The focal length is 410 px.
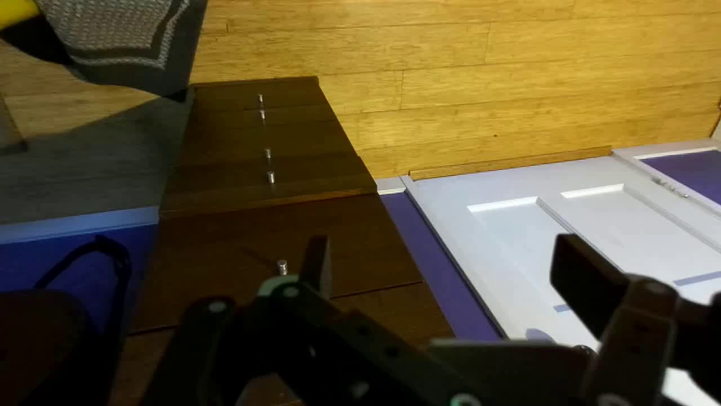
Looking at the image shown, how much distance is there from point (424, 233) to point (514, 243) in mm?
264

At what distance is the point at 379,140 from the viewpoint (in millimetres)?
1420

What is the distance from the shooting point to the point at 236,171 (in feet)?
2.510

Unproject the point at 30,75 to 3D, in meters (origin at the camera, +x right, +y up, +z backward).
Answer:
(-0.904, 0.355, -1.125)

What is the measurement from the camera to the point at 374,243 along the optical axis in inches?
23.55

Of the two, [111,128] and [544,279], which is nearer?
[544,279]

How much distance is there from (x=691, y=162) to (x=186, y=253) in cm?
184.7

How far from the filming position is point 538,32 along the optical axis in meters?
1.371

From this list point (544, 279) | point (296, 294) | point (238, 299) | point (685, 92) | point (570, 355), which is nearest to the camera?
point (570, 355)

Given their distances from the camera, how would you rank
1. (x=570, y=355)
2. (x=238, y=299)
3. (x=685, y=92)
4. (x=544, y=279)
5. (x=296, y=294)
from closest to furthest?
(x=570, y=355), (x=296, y=294), (x=238, y=299), (x=544, y=279), (x=685, y=92)

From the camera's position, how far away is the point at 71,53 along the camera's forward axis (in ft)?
3.362

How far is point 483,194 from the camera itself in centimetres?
143.7

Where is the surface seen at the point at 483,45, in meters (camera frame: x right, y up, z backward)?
(0.393, 0.524, -1.349)

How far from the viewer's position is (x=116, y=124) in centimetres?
123.7

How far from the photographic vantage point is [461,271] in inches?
41.83

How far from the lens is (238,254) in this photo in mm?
578

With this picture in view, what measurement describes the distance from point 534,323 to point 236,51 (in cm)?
106.4

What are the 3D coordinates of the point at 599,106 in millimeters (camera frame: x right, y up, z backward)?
(892, 374, -1564)

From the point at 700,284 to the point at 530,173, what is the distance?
0.641m

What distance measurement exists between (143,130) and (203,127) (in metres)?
0.440

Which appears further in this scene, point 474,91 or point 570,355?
point 474,91

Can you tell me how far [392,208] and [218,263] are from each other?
2.703 ft

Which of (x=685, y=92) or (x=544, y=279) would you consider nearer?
(x=544, y=279)
